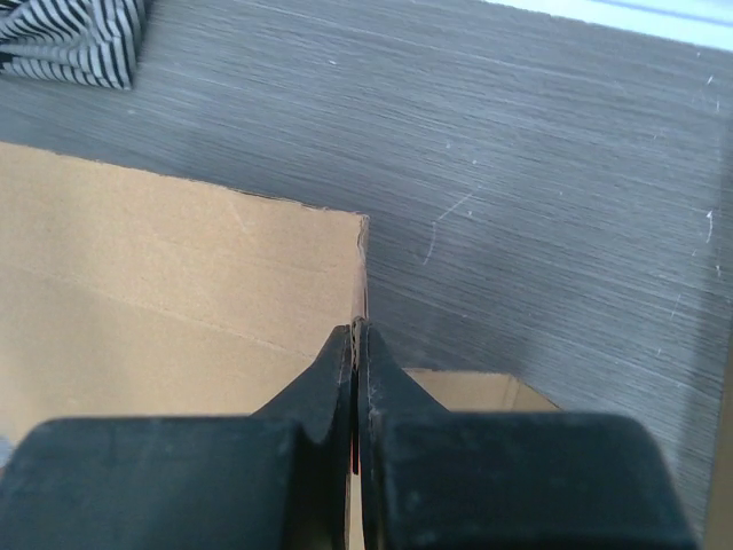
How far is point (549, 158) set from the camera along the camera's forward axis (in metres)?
0.28

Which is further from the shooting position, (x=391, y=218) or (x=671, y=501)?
(x=391, y=218)

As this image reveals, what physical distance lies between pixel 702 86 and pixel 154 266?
0.32 metres

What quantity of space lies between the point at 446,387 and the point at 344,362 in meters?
0.19

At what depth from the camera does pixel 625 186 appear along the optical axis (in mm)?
272

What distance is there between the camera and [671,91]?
27.3 cm

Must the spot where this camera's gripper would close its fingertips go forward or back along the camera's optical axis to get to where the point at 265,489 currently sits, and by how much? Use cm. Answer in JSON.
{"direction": "back", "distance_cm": 11.6}

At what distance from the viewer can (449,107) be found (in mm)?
304

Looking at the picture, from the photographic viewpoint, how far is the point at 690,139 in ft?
0.88

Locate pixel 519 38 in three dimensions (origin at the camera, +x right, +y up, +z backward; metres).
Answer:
(0.107, 0.162, -0.299)

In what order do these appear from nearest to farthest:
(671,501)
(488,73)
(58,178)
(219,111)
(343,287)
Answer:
(671,501) < (343,287) < (58,178) < (488,73) < (219,111)

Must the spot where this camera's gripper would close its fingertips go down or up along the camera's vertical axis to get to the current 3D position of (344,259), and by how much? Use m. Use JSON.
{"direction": "up", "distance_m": 0.025}

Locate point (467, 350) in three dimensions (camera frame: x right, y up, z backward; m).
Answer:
(0.067, -0.044, -0.281)

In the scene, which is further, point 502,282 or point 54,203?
point 502,282

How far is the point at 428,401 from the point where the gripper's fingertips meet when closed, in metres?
0.07

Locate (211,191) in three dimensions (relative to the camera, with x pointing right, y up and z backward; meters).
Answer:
(-0.055, 0.033, -0.166)

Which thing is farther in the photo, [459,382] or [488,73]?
[488,73]

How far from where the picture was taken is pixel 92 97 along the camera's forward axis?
14.74 inches

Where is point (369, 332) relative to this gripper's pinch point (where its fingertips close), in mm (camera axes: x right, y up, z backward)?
(5, 2, 14)

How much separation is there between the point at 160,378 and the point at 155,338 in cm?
2.3

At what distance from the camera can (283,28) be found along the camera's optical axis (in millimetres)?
341

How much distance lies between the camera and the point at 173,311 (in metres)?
0.19

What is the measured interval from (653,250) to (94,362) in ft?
1.04

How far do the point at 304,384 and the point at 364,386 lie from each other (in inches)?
0.51

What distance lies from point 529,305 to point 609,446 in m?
0.26

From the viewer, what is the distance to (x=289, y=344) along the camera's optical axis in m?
0.17

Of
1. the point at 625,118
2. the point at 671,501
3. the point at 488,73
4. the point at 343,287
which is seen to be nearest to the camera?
the point at 671,501
